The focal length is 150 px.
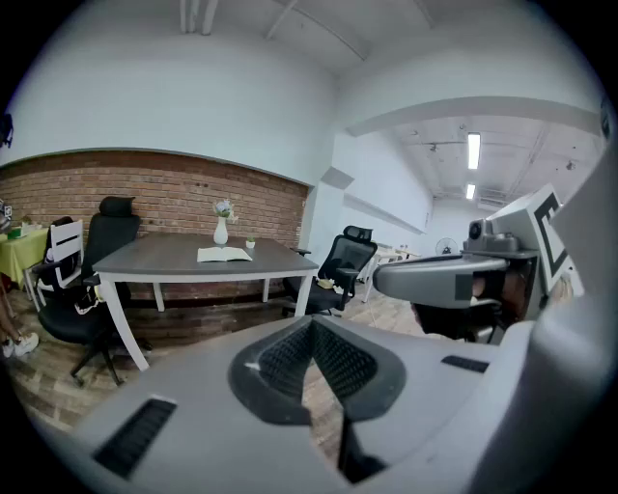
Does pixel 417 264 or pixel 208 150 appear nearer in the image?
pixel 417 264

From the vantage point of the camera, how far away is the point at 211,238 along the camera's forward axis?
3.559 feet

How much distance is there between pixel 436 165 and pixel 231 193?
15.925ft

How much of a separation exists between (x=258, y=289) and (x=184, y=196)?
123.2cm

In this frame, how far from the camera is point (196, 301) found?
1222 mm

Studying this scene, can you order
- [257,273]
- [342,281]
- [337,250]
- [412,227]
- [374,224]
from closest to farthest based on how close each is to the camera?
1. [257,273]
2. [342,281]
3. [337,250]
4. [374,224]
5. [412,227]

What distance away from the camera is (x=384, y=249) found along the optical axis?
2559mm

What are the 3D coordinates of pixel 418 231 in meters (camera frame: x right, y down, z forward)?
(3.966, -0.587, 4.618)

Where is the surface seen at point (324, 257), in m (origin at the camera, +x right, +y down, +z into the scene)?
(0.188, 0.131, 1.866)

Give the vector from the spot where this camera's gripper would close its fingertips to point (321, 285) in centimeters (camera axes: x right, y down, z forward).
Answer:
(9.6, 31.5, 126.7)

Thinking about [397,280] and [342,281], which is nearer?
[397,280]

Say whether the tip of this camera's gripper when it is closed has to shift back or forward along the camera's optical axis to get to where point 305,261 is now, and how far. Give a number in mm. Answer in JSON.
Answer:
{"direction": "forward", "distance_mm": 892}

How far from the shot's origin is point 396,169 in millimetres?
2668

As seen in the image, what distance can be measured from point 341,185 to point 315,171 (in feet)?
1.248

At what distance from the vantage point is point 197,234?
3.616ft

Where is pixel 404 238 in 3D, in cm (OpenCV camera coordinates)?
(283.5, -25.0, 396.8)

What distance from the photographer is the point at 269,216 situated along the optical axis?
1.525 m

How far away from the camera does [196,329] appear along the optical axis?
0.983 meters

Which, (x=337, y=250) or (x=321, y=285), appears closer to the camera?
(x=321, y=285)

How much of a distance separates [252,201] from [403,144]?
3.513 meters

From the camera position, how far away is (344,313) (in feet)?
5.802

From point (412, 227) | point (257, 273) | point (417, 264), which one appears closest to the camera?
point (417, 264)

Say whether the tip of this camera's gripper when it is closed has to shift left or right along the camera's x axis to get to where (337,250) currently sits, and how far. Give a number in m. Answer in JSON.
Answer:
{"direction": "right", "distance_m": 0.308}

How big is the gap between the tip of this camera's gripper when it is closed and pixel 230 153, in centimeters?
141.8

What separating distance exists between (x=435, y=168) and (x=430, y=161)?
0.456 metres

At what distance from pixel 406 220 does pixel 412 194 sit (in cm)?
83.1

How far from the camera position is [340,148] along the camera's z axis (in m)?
1.406
